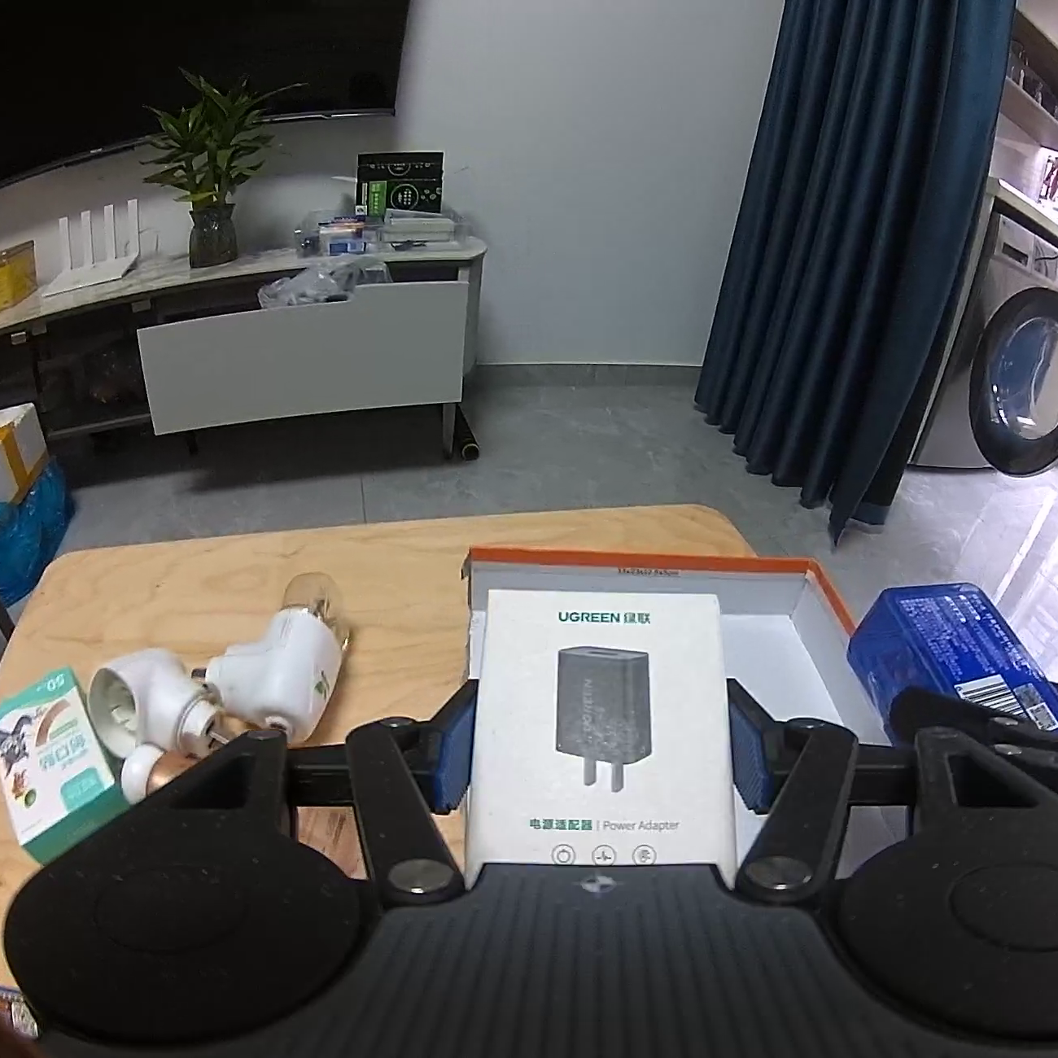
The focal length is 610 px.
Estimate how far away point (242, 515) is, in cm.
102.3
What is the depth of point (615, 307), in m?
1.566
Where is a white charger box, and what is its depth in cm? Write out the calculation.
Location: (602, 732)
Edges: (474, 737), (729, 737)
Span in the image = 729 − 474 = 255 px
True span ≈ 5.4 cm
Depth = focal length × true span / span in the image = 610 × 5.4 / 255 = 12.9 cm
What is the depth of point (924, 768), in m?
0.083
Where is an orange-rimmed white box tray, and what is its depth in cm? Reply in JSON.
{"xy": [788, 626], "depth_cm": 40.5}
